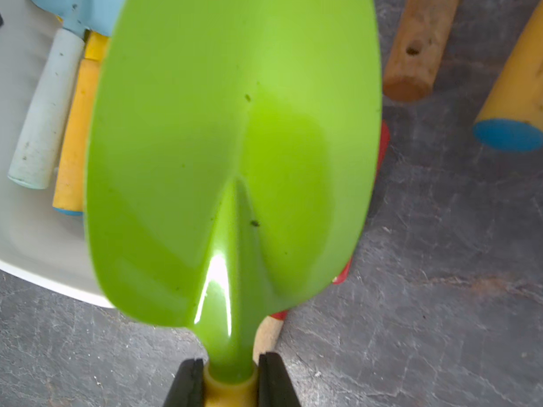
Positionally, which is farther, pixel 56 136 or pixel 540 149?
pixel 56 136

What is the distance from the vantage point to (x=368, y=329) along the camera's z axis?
18.2 centimetres

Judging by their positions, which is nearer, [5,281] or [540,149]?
[540,149]

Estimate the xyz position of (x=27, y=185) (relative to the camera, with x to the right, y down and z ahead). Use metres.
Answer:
(-0.167, -0.012, 0.181)

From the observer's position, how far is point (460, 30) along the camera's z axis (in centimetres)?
17.3

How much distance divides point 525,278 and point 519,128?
75 millimetres

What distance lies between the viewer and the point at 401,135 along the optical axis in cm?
17.9

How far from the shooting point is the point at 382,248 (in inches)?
7.13

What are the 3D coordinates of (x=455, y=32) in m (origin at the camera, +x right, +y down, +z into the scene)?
(0.094, -0.083, 0.174)

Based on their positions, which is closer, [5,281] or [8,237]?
[8,237]

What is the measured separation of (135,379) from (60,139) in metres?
0.176

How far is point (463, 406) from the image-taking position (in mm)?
174

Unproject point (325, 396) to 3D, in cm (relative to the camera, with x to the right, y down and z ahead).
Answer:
(3.2, 11.3, 18.7)

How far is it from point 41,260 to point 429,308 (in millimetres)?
234

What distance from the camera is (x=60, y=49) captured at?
0.609ft

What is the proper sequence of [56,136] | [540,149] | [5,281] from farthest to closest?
[5,281], [56,136], [540,149]

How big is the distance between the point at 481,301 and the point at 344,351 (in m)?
0.076

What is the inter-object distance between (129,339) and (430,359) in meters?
0.202

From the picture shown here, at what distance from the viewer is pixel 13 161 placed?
6.97 inches

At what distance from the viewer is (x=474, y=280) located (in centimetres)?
17.4

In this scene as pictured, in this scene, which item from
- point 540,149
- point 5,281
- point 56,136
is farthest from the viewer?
point 5,281

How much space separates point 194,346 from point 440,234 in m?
0.168

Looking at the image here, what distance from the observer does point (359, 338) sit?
0.183m
